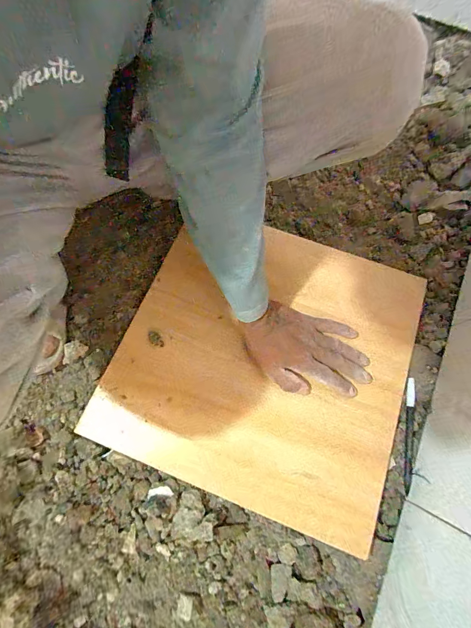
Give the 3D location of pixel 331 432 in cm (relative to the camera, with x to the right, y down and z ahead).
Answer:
(12.7, 15.7, 44.4)

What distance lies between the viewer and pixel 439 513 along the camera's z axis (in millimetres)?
366

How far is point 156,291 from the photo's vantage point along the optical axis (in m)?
0.51

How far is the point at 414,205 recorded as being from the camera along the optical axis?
584 millimetres

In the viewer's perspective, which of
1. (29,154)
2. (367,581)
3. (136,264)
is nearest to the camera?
(29,154)

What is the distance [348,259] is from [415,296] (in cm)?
11.9

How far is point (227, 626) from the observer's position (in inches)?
17.38

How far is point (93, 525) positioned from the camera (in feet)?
1.33

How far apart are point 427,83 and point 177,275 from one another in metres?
0.67

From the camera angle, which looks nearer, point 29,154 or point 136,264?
point 29,154

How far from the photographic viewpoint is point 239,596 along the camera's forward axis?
0.43 meters

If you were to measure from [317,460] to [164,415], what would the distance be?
0.21 metres

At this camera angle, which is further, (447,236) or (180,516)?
(447,236)

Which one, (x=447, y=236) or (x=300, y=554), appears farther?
(x=447, y=236)

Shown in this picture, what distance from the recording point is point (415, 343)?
0.49 meters

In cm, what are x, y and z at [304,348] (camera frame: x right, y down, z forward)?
(9.4, 4.7, 45.2)

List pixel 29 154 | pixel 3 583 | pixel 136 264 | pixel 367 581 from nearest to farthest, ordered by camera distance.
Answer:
1. pixel 29 154
2. pixel 3 583
3. pixel 367 581
4. pixel 136 264

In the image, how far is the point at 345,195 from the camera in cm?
59.1

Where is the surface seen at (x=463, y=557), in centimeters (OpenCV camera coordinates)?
(21.5, 22.9, 31.4)

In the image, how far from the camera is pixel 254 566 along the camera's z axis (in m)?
0.44

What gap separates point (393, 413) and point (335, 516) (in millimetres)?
155

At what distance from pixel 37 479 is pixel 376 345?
48.1 cm

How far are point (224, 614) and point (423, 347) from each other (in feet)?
1.47
